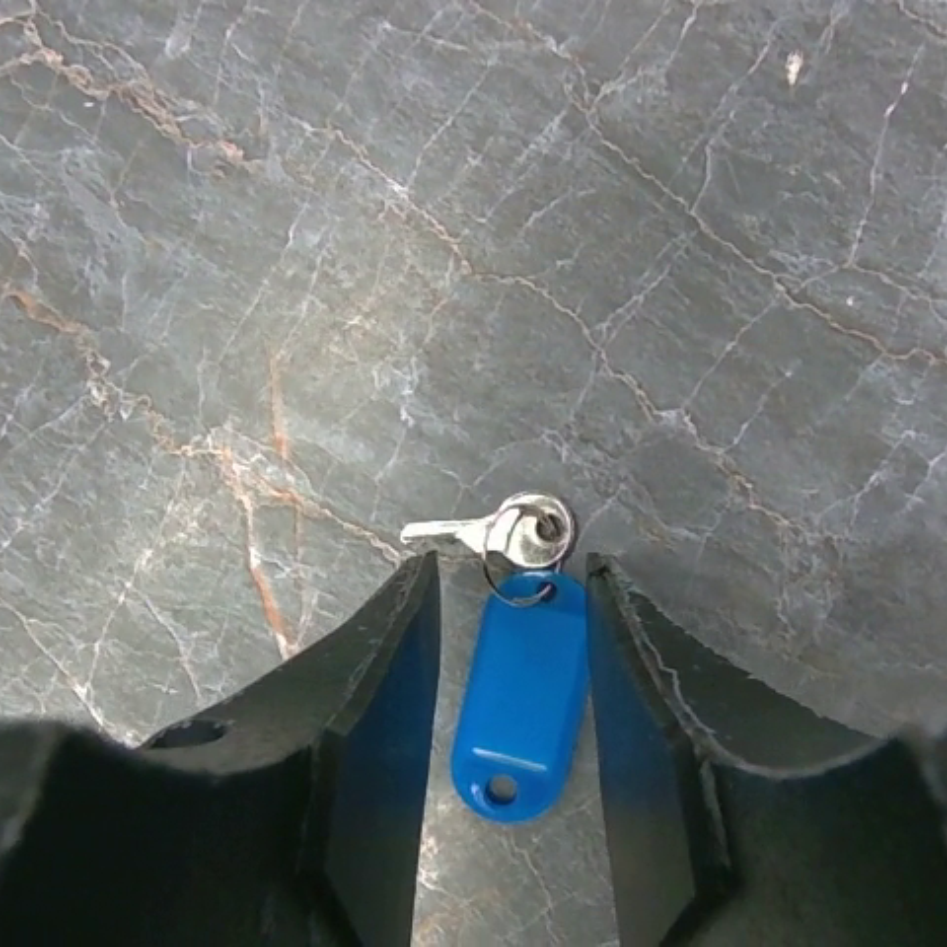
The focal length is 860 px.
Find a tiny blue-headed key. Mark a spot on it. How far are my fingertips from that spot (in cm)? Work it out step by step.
Where the fingertips would meet: at (511, 572), depth ≈ 15.0 cm
Tiny blue-headed key: at (527, 681), depth ≈ 15.8 cm
Ahead = object depth - fingertip depth = 15.8 - 15.0 = 0.8 cm
Right of the fingertips ≈ 0.3 cm
Down from the fingertips ≈ 2.1 cm
Straight-line distance = √(ahead² + right² + down²) = √(0.8² + 0.3² + 2.1²) = 2.3 cm
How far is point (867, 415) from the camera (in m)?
0.157
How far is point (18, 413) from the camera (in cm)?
17.1
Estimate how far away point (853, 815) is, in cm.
4.3
